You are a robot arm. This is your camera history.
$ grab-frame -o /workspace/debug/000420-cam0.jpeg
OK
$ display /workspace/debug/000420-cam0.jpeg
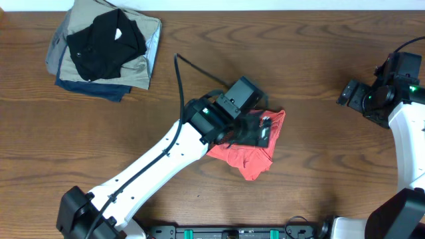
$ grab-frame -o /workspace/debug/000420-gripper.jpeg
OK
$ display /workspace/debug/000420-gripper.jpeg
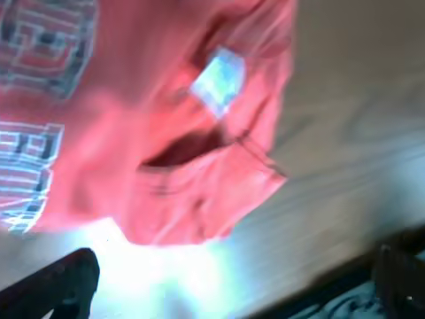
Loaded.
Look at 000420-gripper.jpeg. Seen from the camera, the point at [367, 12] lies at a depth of 11.0 inches.
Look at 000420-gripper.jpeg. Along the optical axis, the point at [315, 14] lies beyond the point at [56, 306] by 7.3 inches.
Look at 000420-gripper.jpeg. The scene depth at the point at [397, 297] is 3.1 inches.
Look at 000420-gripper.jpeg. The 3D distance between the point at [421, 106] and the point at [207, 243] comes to 11.8 inches.
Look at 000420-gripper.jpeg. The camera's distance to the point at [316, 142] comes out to 11.6 inches.
